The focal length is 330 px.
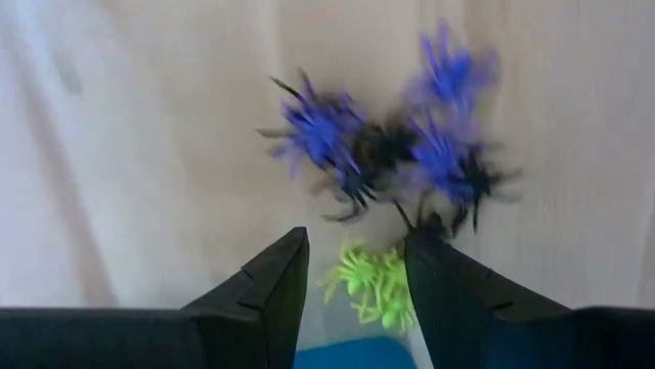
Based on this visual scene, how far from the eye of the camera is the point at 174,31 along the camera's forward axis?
0.364 feet

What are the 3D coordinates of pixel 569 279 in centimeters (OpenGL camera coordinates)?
(10.0, -3.8, -13.7)

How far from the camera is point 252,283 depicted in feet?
0.221

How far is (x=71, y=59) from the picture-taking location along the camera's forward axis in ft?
0.374

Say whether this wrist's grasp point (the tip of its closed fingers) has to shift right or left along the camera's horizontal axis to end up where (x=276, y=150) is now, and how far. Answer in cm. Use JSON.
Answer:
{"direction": "left", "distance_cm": 3.0}

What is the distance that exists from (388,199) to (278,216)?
0.043 m

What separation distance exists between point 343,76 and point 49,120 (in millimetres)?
108

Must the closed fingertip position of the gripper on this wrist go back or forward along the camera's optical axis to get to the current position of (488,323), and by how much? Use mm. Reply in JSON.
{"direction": "back", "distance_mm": 48}

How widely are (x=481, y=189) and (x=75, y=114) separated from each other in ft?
0.498

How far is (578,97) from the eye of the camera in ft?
0.380

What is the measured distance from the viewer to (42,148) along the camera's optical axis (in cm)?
12.3

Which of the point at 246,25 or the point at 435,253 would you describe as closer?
the point at 435,253

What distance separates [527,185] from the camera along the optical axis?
0.125 m

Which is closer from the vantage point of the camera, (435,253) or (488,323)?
(488,323)

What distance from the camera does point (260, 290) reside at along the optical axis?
0.064 m

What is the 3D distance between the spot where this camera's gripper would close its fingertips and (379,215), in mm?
23

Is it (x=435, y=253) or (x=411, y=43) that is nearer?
(x=435, y=253)

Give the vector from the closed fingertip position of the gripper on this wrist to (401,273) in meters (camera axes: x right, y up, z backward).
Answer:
(0.019, -0.015, -0.024)

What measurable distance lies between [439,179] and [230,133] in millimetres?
78

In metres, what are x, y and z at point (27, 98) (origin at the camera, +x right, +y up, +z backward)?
(-0.109, 0.032, -0.118)

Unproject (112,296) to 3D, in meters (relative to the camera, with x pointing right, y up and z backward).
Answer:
(-0.094, -0.047, -0.141)

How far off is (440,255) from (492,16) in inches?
3.24

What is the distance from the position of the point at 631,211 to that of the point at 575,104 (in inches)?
2.00

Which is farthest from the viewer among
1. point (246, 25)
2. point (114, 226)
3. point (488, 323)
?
point (114, 226)

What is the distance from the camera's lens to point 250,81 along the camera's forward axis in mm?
115

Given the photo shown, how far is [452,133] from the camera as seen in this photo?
11.9 cm

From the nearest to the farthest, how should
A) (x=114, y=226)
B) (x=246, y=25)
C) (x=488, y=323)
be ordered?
1. (x=488, y=323)
2. (x=246, y=25)
3. (x=114, y=226)
